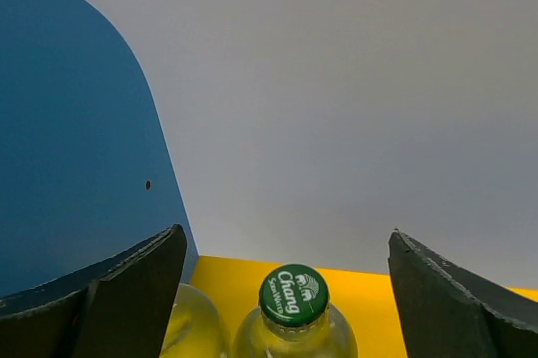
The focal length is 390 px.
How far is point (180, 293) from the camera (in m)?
0.185
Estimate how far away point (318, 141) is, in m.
0.302
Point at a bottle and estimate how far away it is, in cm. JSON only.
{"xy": [295, 357], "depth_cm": 16.3}
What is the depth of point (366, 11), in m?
0.236
